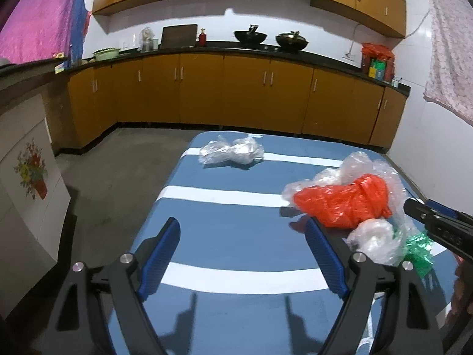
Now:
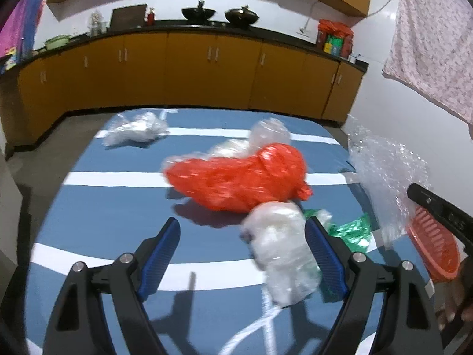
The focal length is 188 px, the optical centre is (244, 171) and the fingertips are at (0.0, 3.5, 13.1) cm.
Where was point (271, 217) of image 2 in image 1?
[374, 229]
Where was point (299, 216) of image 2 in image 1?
[391, 228]
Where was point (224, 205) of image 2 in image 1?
[338, 223]
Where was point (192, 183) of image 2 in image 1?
[319, 205]
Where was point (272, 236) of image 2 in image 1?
[374, 243]
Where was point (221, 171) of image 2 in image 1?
[336, 196]
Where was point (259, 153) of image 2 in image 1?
[359, 182]
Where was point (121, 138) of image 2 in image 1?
[221, 159]
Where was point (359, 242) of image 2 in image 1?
[425, 247]
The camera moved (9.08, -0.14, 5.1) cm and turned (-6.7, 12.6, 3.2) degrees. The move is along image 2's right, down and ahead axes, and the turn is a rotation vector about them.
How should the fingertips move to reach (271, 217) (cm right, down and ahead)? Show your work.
In image 1: (374, 229)
Lens distortion: too large to triangulate
Depth by eye ≈ 16.1 cm
Right of the camera = (x - centre x) · depth / focal length = (271 - 244) · 16.1 / 188 = 2.3 cm
Down from the camera = (y - centre y) · depth / focal length = (217 - 171) · 16.1 / 188 = 3.9 cm
From the fingertips = (right, down, depth) - fingertips = (2.3, 3.9, 16.1) - (0.0, 3.5, 13.1) = (2.3, 0.4, 3.0) cm
If I closed now, would that point be between the fingertips? no
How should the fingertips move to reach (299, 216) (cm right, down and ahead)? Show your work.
In image 1: (391, 228)
Lens distortion: too large to triangulate
Depth by eye ≈ 16.0 cm
Right of the camera ≈ 4.9 cm
Down from the camera ≈ 4.0 cm
From the fingertips = (right, down, depth) - fingertips = (4.9, 4.0, 16.0) - (0.0, 3.5, 13.1) = (4.9, 0.5, 2.9) cm
If I closed now, would that point be between the fingertips? no
